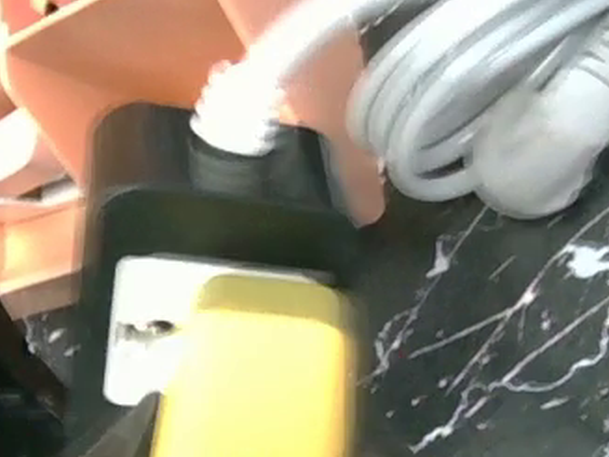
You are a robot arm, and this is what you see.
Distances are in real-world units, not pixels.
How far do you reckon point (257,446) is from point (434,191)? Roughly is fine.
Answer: 17 cm
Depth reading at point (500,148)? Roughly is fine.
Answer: 24 cm
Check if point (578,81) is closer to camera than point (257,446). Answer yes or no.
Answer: no
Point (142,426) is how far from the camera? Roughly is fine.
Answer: 12 cm
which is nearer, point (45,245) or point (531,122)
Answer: point (531,122)
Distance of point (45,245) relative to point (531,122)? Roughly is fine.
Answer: 20 cm
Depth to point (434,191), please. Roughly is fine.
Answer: 26 cm
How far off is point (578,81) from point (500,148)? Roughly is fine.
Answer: 3 cm
